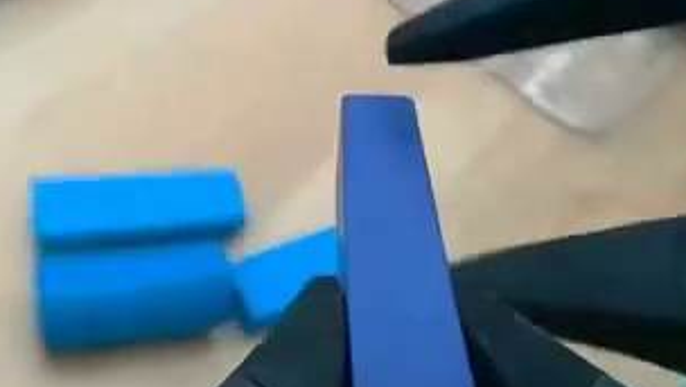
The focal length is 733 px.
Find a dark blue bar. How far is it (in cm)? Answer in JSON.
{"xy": [400, 315], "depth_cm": 8.8}
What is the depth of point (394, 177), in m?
0.116
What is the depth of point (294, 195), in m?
0.309
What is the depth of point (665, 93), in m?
0.439
